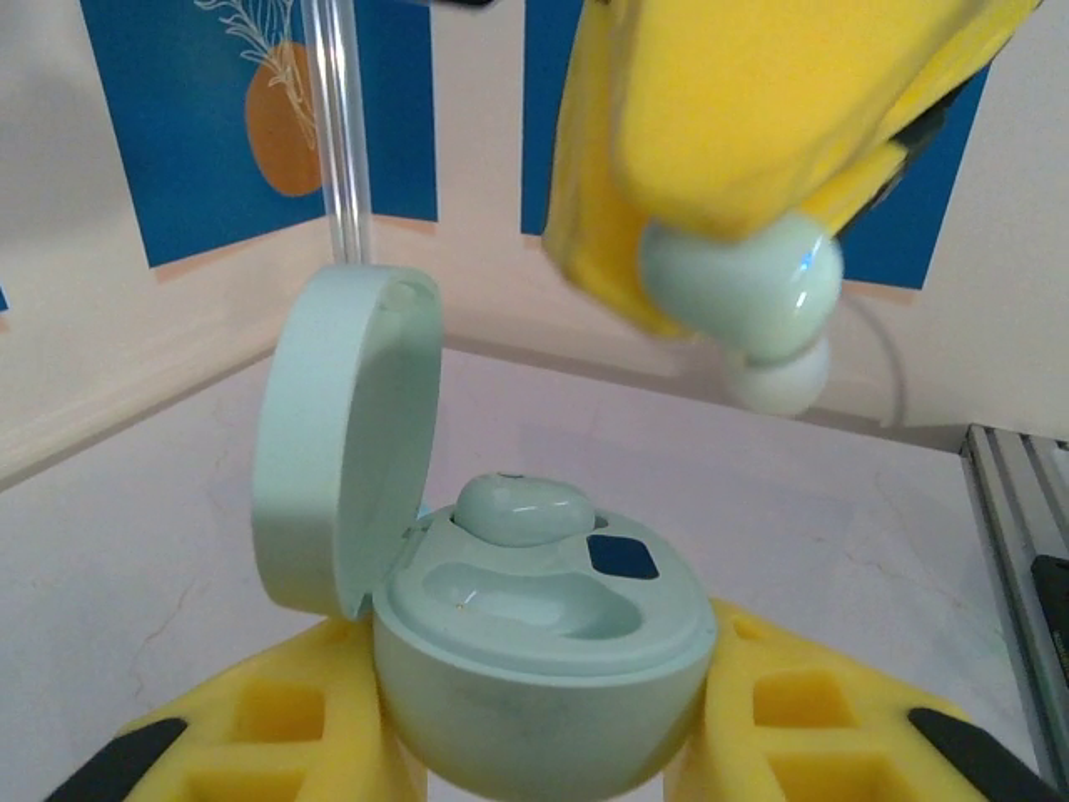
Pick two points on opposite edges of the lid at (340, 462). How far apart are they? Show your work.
Physical size ≈ 3.5 cm
Edges: (315, 613), (373, 268)
Size in the image = √((373 - 315)² + (613 - 268)²) = 350 px
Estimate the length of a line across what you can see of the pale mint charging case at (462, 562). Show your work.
Physical size ≈ 5.5 cm
Edges: (275, 355), (652, 773)
Size in the image = √((652 - 275)² + (773 - 355)²) = 563 px
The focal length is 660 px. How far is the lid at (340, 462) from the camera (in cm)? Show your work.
Depth = focal length · physical size / size in the image = 660 · 3.5 / 350 = 6.6 cm
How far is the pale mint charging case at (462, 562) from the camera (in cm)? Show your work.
Depth = focal length · physical size / size in the image = 660 · 5.5 / 563 = 6.4 cm
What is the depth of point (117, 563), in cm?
44.2
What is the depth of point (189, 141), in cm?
62.2
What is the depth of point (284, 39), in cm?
70.0
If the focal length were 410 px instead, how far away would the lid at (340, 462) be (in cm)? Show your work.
Depth = focal length · physical size / size in the image = 410 · 3.5 / 350 = 4.1 cm
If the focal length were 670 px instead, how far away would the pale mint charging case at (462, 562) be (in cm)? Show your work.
Depth = focal length · physical size / size in the image = 670 · 5.5 / 563 = 6.5 cm
